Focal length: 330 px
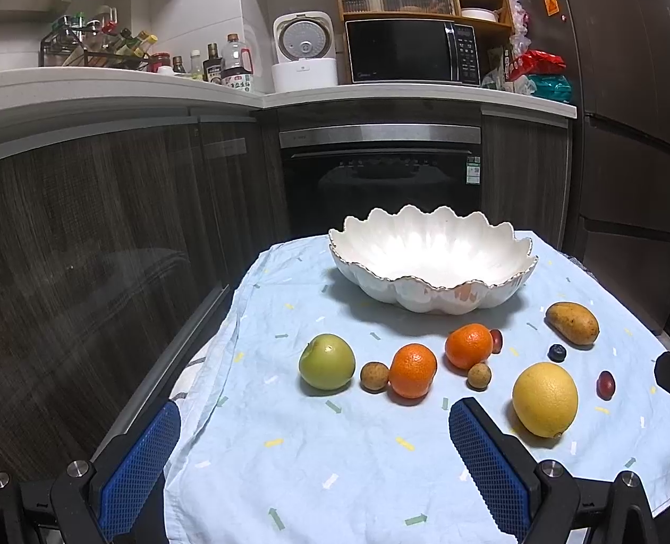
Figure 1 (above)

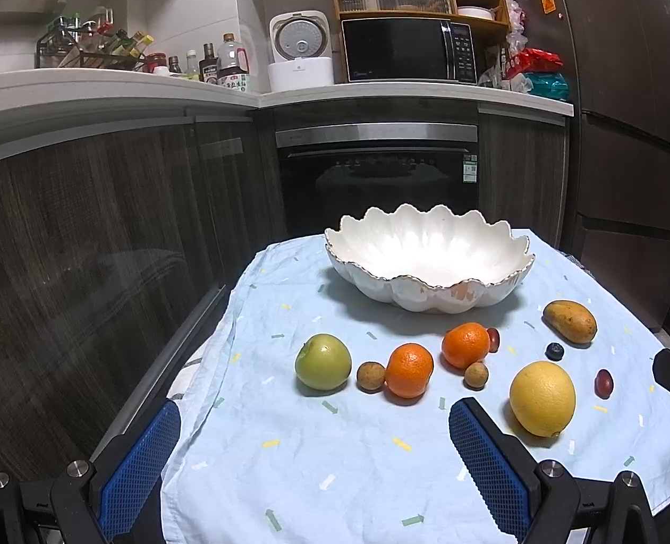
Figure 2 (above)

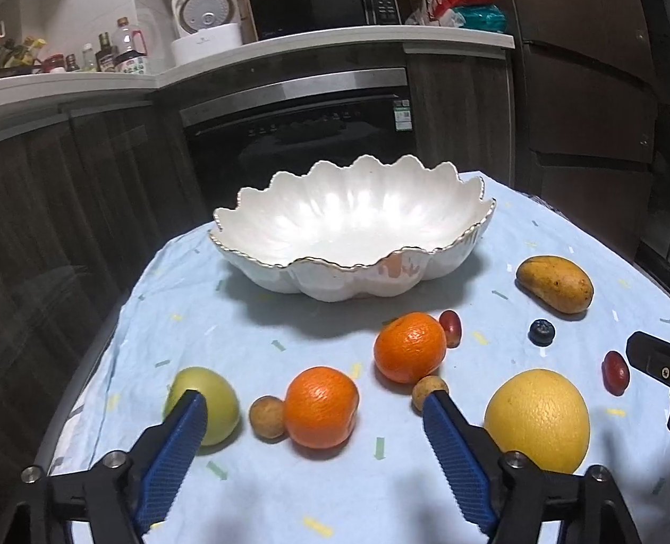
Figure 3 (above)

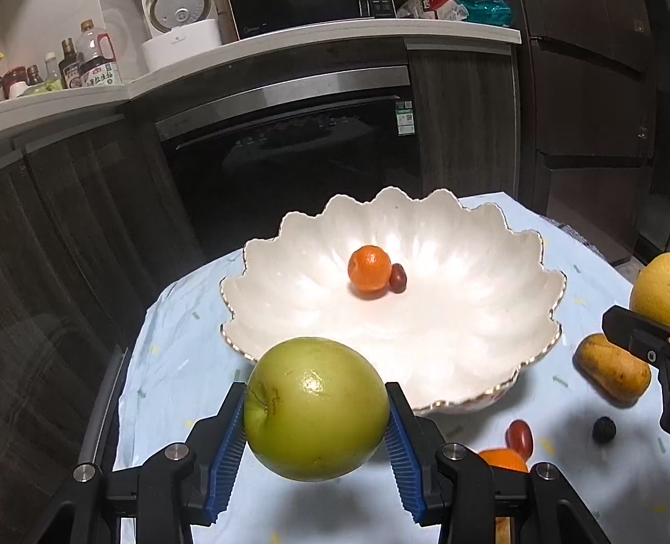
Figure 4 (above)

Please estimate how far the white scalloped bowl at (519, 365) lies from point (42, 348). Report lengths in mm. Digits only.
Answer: 437
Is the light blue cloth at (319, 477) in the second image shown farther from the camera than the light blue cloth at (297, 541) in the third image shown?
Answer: yes
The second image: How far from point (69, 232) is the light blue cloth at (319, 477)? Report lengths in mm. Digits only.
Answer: 321
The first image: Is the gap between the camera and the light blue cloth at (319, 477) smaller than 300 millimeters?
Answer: yes
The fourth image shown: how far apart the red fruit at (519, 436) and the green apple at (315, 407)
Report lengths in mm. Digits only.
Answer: 171
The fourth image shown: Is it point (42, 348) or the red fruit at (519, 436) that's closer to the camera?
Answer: red fruit at (519, 436)
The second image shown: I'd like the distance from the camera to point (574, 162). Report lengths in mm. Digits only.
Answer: 796
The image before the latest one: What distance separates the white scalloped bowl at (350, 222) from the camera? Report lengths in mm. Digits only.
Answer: 417
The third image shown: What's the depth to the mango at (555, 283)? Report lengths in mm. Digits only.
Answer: 219
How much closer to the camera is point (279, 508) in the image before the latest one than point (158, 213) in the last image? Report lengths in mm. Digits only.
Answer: 527
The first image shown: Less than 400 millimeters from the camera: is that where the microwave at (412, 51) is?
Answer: no
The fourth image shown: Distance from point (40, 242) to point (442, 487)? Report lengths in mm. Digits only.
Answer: 441
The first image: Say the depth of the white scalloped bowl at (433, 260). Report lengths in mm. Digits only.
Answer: 513
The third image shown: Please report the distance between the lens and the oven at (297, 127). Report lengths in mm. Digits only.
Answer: 770
